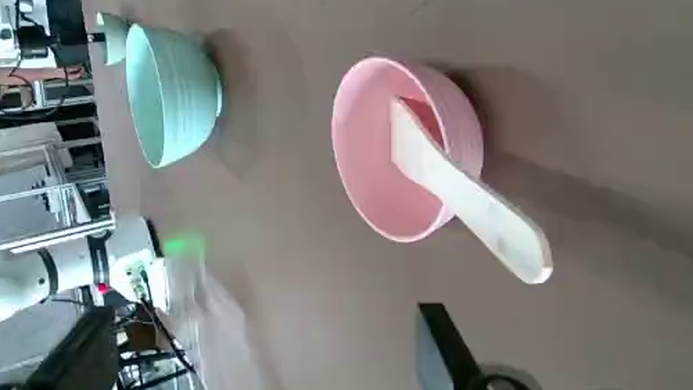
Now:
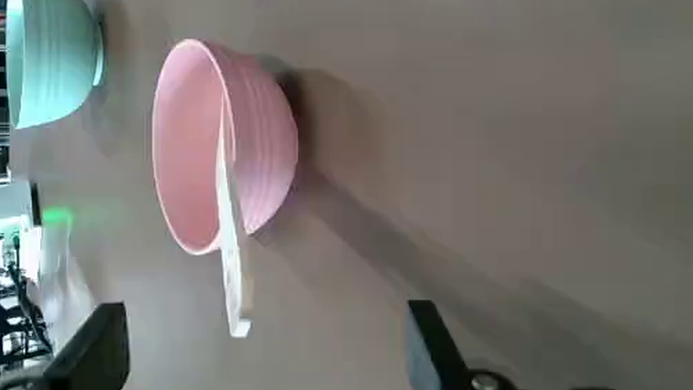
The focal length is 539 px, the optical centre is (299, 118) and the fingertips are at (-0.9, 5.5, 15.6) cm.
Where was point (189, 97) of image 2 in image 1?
[366, 108]
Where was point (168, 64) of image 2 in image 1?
[346, 83]
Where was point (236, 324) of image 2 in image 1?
[538, 275]
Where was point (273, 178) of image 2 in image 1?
[474, 164]
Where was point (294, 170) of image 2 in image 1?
[482, 156]
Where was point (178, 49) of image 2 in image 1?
[357, 68]
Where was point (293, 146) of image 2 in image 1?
[479, 134]
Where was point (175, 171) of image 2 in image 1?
[359, 174]
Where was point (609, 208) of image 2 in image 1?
out of view
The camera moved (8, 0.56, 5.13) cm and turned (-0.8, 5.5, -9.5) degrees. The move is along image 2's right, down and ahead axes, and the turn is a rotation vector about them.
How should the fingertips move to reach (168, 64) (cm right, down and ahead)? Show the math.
In image 1: (346, 83)
Lens distortion: small
Corrected for the turn = (346, 83) rotated by (0.8, -5.5, 9.5) degrees = (300, 80)
Disparity in x = 300 - 168 = 132 px
Pixels from centre = 300 - 299 = 1 px
Depth = (focal length × move right - pixels from centre × move ahead) / disparity = (539 × 8 - 1 × 5.13) / 132 = (4312 - 5.13) / 132 = 4306.87 / 132 = 32.6 cm
Right of the camera = (x - centre x) × depth / focal length = (168 - 299) × 32.6 / 539 = -7.9 cm
Down from the camera = (y - centre y) × depth / focal length = (64 - 118) × 32.6 / 539 = -3.3 cm
From the fingertips = (right, down, depth) - fingertips = (-7.9, -3.3, 32.6) - (-0.9, 5.5, 15.6) = (-7.0, -8.8, 17.0) cm
Between the fingers? no
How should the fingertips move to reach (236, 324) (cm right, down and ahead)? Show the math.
In image 1: (538, 275)
Lens distortion: small
Corrected for the turn = (538, 275) rotated by (0.8, -5.5, 9.5) degrees = (451, 293)
Disparity in x = 451 - 236 = 215 px
Pixels from centre = 451 - 299 = 152 px
Depth = (focal length × move right - pixels from centre × move ahead) / disparity = (539 × 8 - 152 × 5.13) / 215 = (4312 - 779.76) / 215 = 3532.24 / 215 = 16.4 cm
Right of the camera = (x - centre x) × depth / focal length = (236 - 299) × 16.4 / 539 = -1.9 cm
Down from the camera = (y - centre y) × depth / focal length = (324 - 118) × 16.4 / 539 = 6.3 cm
From the fingertips = (right, down, depth) - fingertips = (-1.9, 6.3, 16.4) - (-0.9, 5.5, 15.6) = (-1.0, 0.8, 0.8) cm
Between the fingers? maybe
